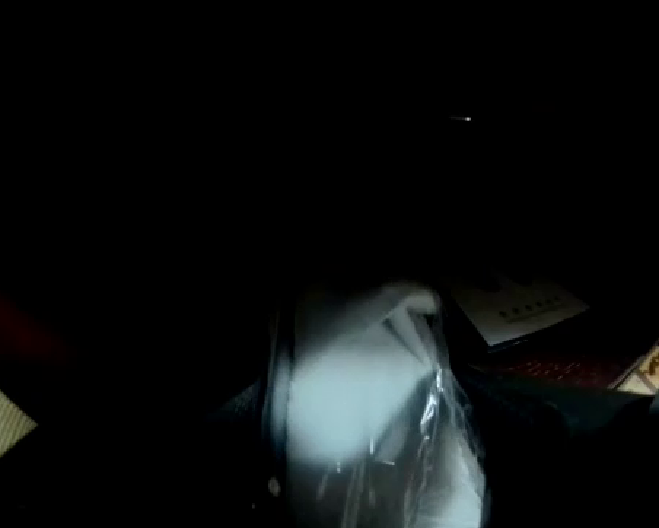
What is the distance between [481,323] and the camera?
0.182 m

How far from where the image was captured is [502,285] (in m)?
0.230

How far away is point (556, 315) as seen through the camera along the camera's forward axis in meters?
0.171

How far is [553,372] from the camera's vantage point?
0.122 metres

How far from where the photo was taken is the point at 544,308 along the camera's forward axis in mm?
184
